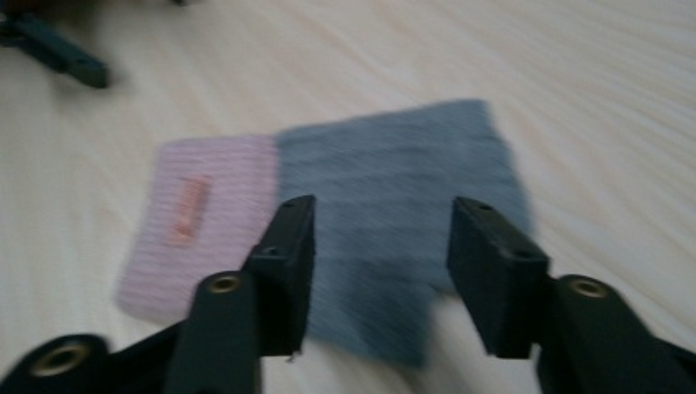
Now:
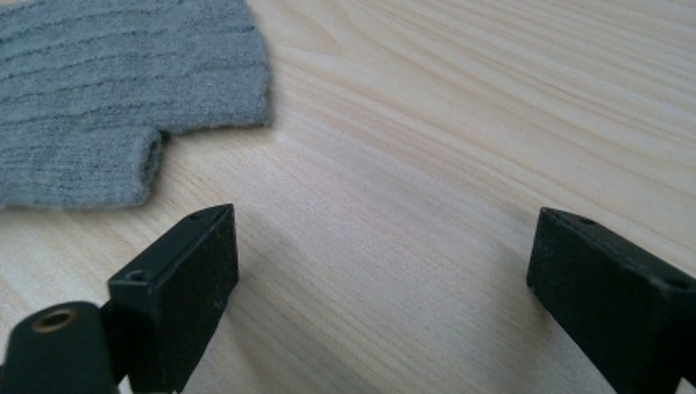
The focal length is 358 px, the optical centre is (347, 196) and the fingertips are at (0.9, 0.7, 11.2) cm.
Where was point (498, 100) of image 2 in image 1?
out of view
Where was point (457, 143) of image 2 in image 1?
out of view
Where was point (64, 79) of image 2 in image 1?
[362, 221]
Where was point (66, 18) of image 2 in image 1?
[358, 150]
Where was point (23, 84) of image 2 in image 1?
[330, 218]
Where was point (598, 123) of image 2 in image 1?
out of view
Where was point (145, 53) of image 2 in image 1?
[424, 200]
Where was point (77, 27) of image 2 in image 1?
[368, 161]
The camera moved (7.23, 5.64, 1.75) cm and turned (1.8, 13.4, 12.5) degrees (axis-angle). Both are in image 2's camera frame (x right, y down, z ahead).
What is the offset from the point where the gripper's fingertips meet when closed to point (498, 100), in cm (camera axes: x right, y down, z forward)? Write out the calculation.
In image 1: out of view, so can't triangulate
Estimated depth ≈ 13.3 cm
Right of the camera = (x − centre x) × depth ÷ focal length = (498 − 347) × 13.3 ÷ 358 = 5.6 cm
Down from the camera = (y − centre y) × depth ÷ focal length = (100 − 196) × 13.3 ÷ 358 = -3.6 cm
Offset = (right, down, depth) − fingertips = (5.6, -3.6, 13.3) − (0.9, 0.7, 11.2) = (4.7, -4.3, 2.1) cm
Is that point where the fingertips would close? no
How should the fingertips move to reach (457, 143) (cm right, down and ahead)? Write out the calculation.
In image 1: out of view, so can't triangulate
Estimated depth ≈ 12.4 cm
Right of the camera = (x − centre x) × depth ÷ focal length = (457 − 347) × 12.4 ÷ 358 = 3.8 cm
Down from the camera = (y − centre y) × depth ÷ focal length = (143 − 196) × 12.4 ÷ 358 = -1.8 cm
Offset = (right, down, depth) − fingertips = (3.8, -1.8, 12.4) − (0.9, 0.7, 11.2) = (2.9, -2.5, 1.2) cm
Is that point where the fingertips would close? no
